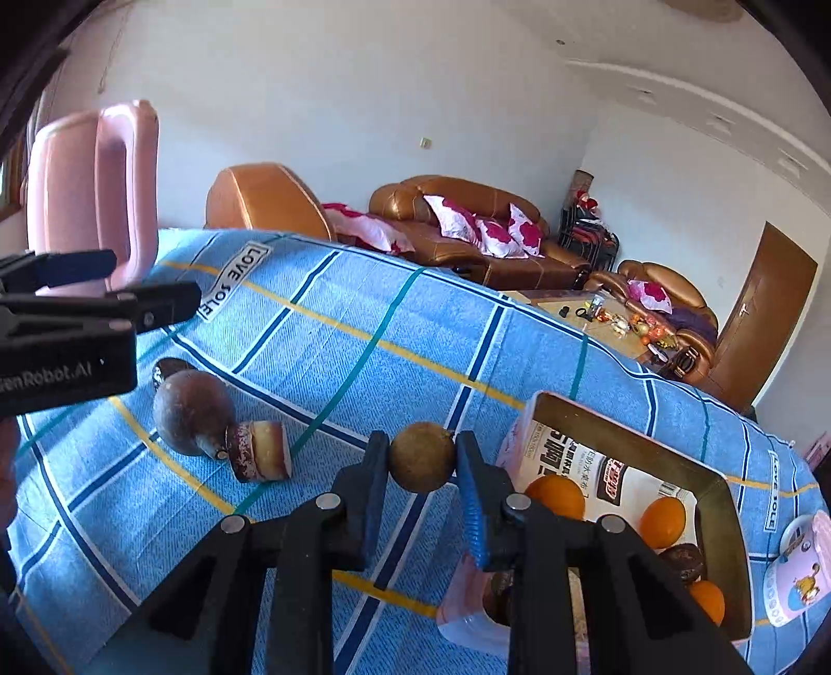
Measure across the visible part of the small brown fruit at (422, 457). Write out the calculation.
Physical span ~ 2.7 cm
Edges: (422, 421), (422, 494)
Span in pixels = 494 - 421 = 73 px
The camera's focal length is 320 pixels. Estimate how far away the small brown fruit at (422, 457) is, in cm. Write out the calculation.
Distance = focal length * physical span / span in pixels = 320 * 2.7 / 73 = 11.8 cm
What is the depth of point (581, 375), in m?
0.23
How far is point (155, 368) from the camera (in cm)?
15.4
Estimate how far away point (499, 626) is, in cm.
7.6
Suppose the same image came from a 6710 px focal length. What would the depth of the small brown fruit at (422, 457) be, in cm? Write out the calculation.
Distance = focal length * physical span / span in pixels = 6710 * 2.7 / 73 = 248.2 cm
